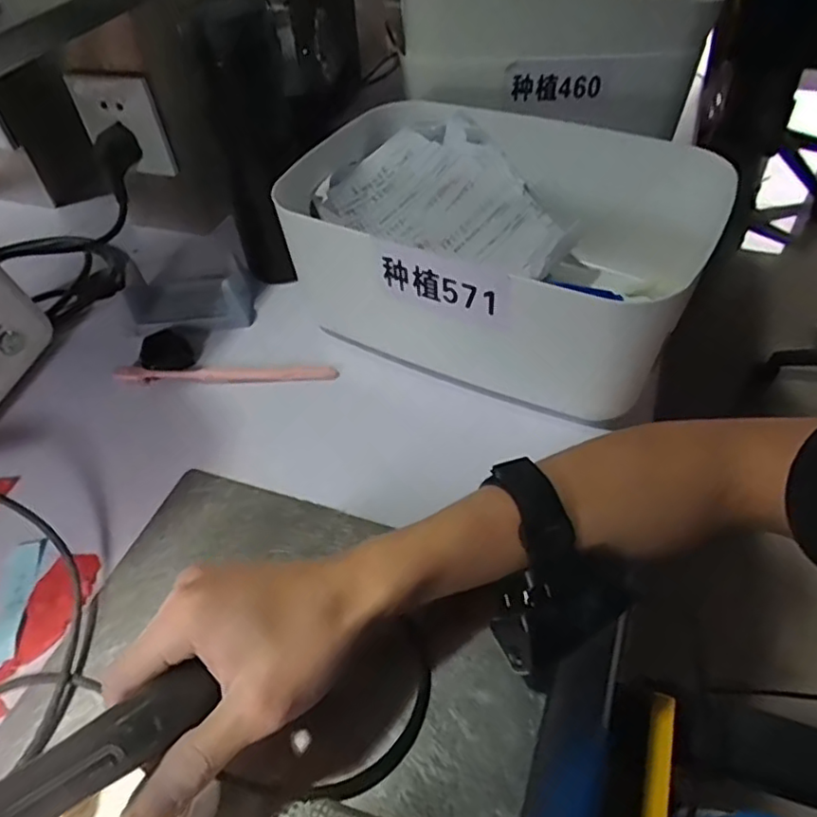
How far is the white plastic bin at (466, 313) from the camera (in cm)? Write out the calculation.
Opposite edges: (279, 177), (688, 302)
Actual size: about 33.5 cm
Apparent size = sqrt((688 - 279)^2 + (302 - 177)^2) = 428 px
Focal length: about 630 px
Distance from the camera = focal length * actual size / apparent size = 630 * 33.5 / 428 = 49.3 cm
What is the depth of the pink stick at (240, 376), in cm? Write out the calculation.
Opposite edges: (114, 375), (339, 375)
Actual size: about 17.6 cm
Apparent size = 339 - 114 = 225 px
Distance from the camera = focal length * actual size / apparent size = 630 * 17.6 / 225 = 49.3 cm
